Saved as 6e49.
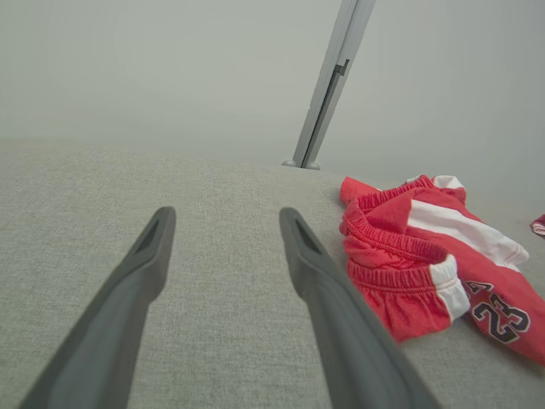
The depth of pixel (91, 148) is 381 mm.
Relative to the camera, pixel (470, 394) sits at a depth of 209 mm.
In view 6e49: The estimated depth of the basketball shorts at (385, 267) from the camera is 223 mm.
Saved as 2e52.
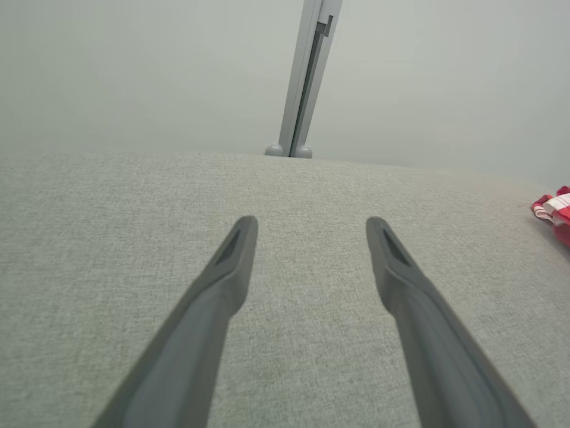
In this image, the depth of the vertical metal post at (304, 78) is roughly 577 mm.
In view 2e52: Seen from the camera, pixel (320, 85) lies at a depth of 593 mm.
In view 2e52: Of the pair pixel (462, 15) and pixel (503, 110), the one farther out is pixel (503, 110).
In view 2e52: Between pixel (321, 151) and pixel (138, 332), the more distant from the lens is pixel (321, 151).
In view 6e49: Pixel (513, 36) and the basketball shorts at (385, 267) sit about 760 mm from each other.
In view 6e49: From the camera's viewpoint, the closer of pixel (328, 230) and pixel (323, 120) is pixel (328, 230).
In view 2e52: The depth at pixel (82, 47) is 490 mm.
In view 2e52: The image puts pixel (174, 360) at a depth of 61 mm.
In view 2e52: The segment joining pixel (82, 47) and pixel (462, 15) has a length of 699 mm.
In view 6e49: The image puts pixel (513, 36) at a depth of 655 mm.
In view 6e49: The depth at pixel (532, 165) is 869 mm.
